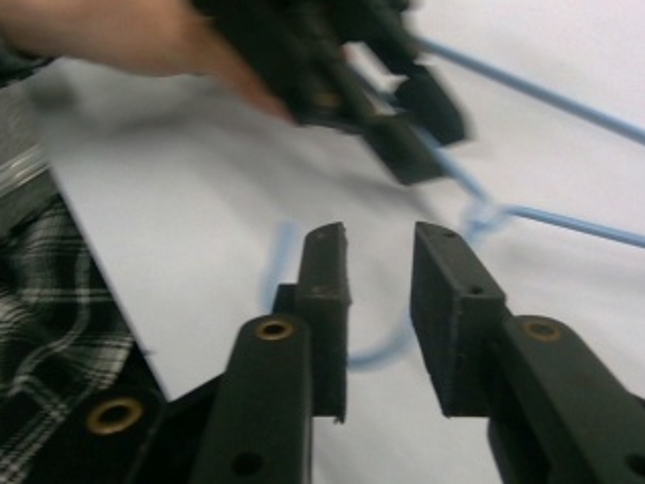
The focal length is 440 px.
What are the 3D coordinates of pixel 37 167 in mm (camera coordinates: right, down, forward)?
(-726, -190, 1151)

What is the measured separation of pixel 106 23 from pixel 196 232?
10.2 centimetres

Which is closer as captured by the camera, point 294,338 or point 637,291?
point 294,338

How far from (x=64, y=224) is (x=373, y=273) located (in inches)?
9.69

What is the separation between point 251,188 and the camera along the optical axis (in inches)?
9.19

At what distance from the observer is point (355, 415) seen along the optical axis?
176 mm

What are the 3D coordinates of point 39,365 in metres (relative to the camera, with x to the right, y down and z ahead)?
(-0.144, 0.063, 0.230)

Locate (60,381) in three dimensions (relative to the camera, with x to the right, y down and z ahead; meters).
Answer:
(-0.135, 0.072, 0.232)

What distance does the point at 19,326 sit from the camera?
25.5cm

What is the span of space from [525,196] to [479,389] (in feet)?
0.510

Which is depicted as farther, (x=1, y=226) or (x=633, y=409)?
(x=1, y=226)

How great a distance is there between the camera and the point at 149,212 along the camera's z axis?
235mm

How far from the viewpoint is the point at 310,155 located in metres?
0.238

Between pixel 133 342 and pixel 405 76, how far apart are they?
0.222 metres

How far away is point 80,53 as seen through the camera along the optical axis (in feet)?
0.705

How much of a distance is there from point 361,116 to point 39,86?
0.237 meters

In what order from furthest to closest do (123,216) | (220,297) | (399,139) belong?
(123,216)
(220,297)
(399,139)

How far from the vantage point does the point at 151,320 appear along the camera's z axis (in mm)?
207

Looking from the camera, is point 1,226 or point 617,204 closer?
point 617,204

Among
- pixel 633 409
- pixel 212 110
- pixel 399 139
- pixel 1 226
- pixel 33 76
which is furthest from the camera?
pixel 1 226

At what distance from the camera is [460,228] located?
0.206 meters

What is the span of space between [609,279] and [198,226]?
0.193m

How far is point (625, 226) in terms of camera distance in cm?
19.5
